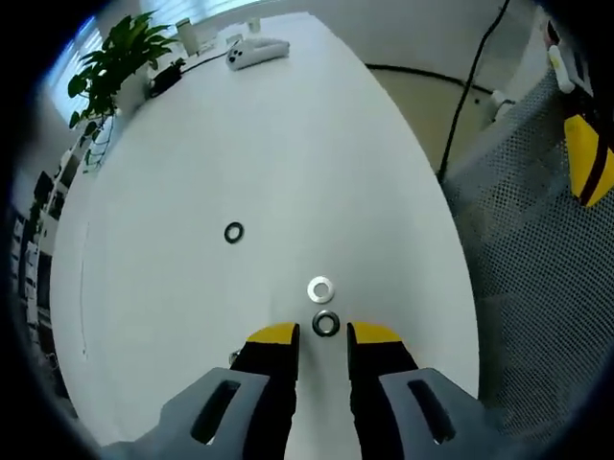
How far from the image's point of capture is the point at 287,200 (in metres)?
0.171

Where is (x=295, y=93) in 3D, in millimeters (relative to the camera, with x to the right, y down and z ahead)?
(-33, -195, 234)

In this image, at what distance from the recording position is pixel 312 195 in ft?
0.561

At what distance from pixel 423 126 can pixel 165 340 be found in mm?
1583

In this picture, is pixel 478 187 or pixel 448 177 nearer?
pixel 478 187

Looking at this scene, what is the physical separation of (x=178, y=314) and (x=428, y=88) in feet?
7.228

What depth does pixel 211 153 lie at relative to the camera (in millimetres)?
203

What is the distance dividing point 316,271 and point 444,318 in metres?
0.110

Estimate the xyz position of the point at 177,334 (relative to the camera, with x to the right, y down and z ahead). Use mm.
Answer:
(-129, 93, 133)

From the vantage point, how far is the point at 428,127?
3.731 ft

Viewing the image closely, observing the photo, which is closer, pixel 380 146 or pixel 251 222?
pixel 251 222

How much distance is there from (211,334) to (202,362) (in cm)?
3.0

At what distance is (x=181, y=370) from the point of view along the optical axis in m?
0.121

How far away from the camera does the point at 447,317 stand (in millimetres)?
126

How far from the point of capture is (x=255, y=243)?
0.522 feet

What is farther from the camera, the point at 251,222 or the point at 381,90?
the point at 381,90

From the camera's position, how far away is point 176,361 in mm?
124
